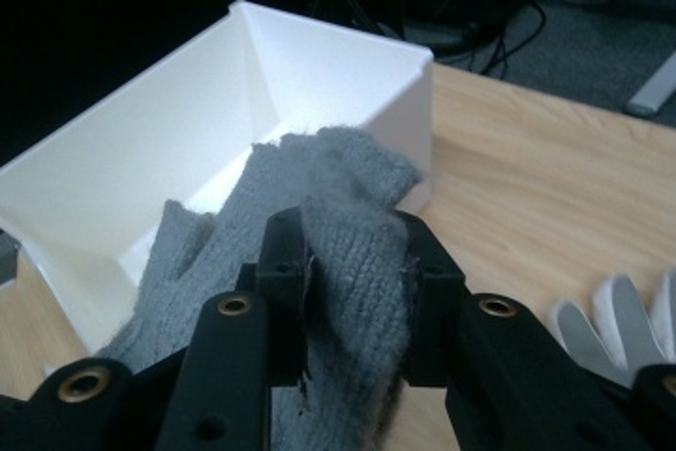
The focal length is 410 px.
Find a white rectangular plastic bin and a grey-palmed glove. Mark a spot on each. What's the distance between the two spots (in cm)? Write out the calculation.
White rectangular plastic bin: pixel (278, 74), depth: about 41.3 cm
Grey-palmed glove: pixel (331, 173), depth: about 10.1 cm
Offset in the image plane: about 14.3 cm
Depth offset = 41.3 - 10.1 = 31.2 cm
Straight-line distance = sqrt(offset in the image plane^2 + depth offset^2) = sqrt(14.3^2 + 31.2^2) = 34.3 cm
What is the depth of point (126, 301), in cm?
37.4
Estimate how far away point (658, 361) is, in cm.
23.4
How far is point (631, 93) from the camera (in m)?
1.216
